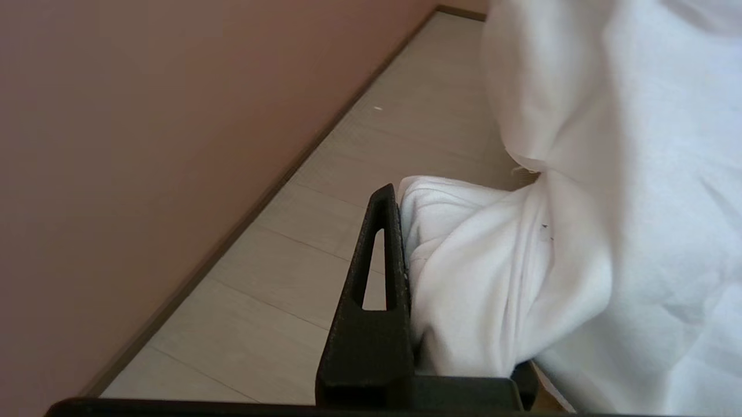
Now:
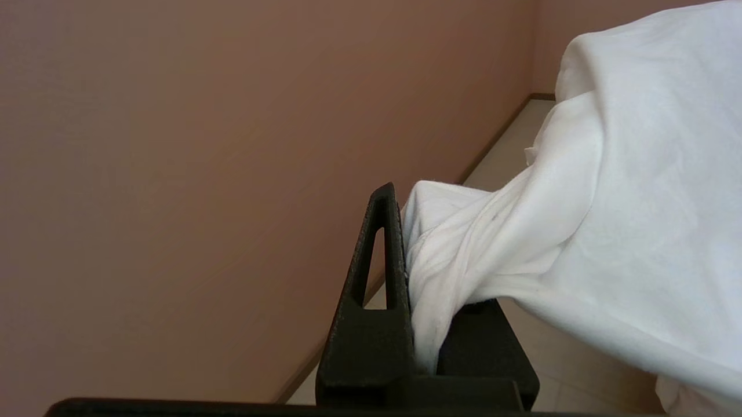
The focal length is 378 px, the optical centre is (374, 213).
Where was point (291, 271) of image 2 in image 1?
[139, 188]
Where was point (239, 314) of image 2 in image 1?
[64, 243]
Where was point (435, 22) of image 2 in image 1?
out of view
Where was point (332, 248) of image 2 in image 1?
[195, 160]
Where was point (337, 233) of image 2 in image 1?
[200, 141]
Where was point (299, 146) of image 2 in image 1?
[132, 20]
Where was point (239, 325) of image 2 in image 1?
[67, 256]
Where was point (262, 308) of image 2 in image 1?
[100, 234]
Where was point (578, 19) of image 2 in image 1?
out of view
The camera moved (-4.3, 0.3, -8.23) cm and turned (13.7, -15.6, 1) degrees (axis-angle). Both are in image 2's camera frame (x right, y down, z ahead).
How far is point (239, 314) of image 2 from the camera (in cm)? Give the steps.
In image 1: (64, 243)
Lens distortion: too large to triangulate
Depth by eye ≈ 72.8 cm
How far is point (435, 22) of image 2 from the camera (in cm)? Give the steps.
In image 1: out of view, so can't triangulate
Depth by eye ≈ 104.9 cm
